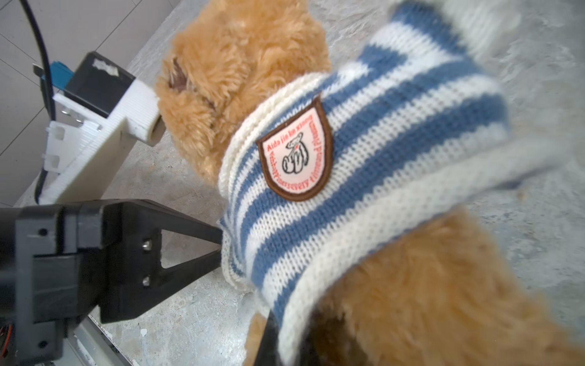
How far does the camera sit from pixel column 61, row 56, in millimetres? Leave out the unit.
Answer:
467
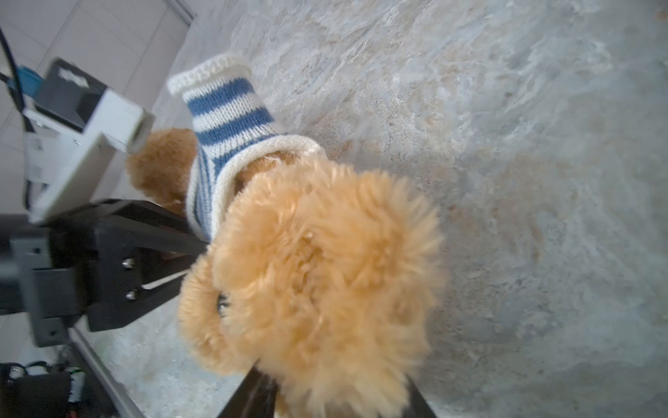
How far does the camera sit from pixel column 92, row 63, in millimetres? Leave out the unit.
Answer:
527
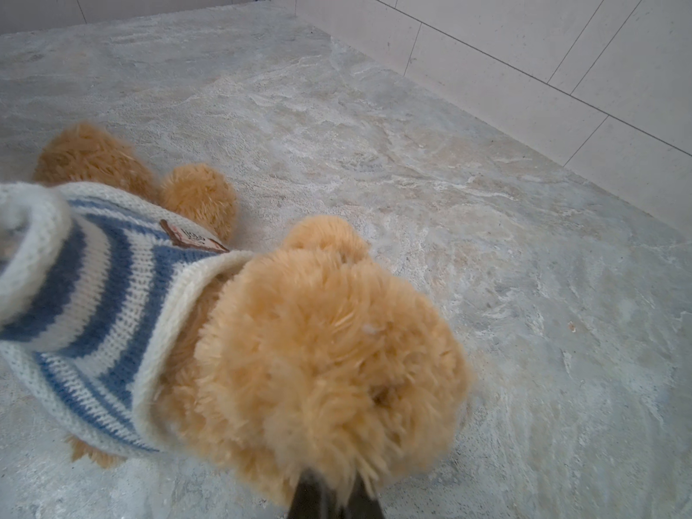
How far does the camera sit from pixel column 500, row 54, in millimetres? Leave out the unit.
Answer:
512
